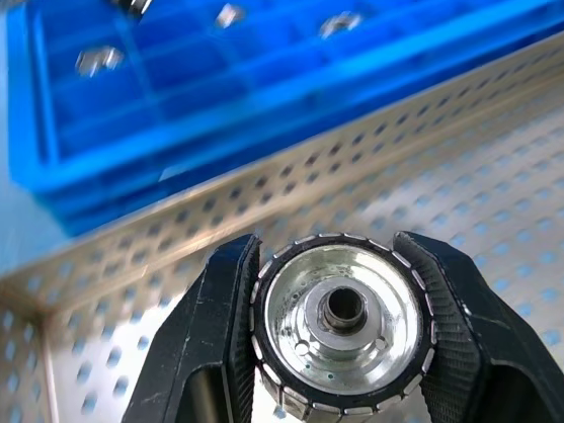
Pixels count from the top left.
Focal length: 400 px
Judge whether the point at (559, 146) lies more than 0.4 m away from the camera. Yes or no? No
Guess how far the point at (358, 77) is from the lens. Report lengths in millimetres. About 207 mm
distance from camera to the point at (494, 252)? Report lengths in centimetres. About 19.4 cm
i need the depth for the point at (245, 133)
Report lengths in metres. About 0.204 m
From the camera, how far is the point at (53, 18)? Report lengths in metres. About 0.291 m
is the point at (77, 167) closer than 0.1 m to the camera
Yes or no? No
